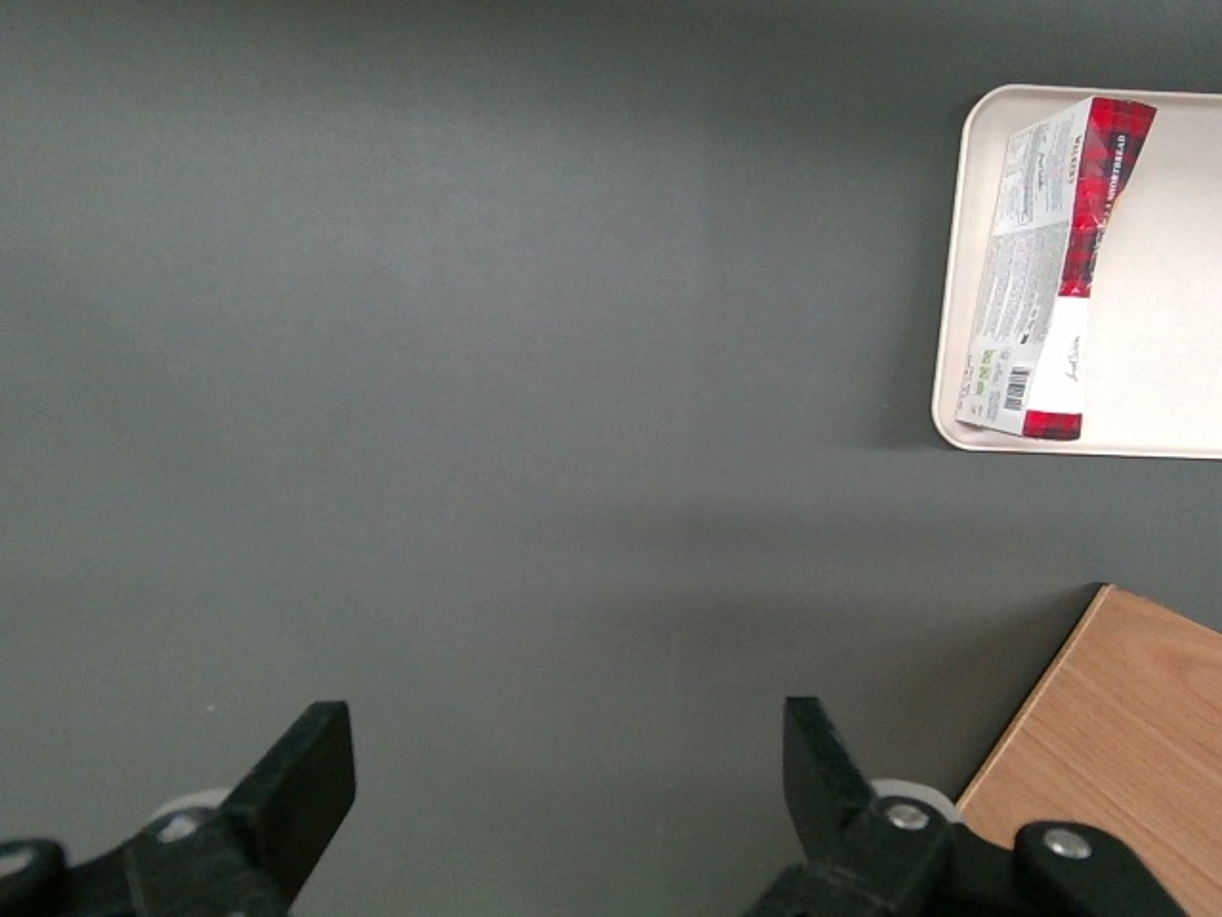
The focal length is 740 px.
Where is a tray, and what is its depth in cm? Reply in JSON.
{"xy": [1169, 365], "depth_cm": 57.4}
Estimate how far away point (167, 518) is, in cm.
58.5
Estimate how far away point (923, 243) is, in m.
0.557
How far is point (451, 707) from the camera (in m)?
0.617
